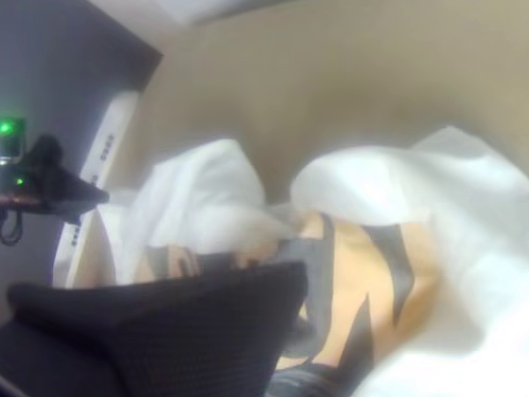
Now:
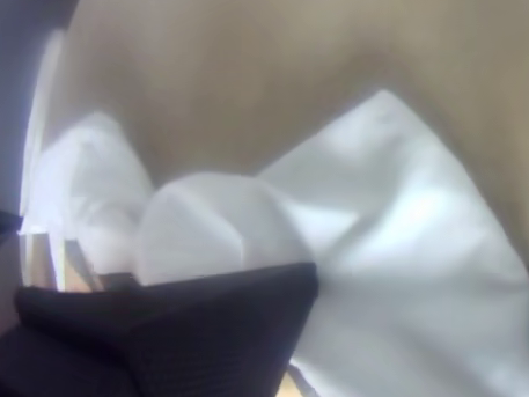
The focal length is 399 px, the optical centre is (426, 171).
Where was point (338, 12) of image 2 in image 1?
[413, 91]
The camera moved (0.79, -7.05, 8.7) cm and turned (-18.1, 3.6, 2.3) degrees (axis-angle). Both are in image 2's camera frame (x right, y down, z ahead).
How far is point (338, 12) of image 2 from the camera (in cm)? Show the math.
Match in image 1: (413, 91)
Lens distortion: too large to triangulate
Estimated depth: about 15.9 cm
